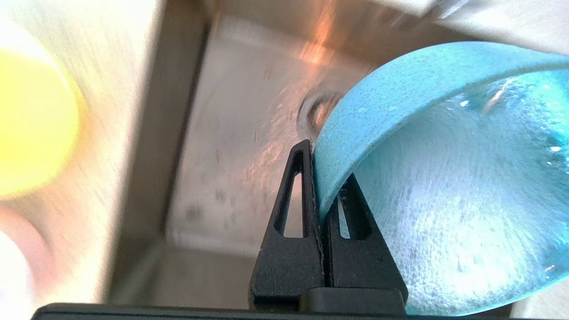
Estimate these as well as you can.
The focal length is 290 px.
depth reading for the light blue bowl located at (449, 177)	7 inches
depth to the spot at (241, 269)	19 inches
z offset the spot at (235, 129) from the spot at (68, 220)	9 inches
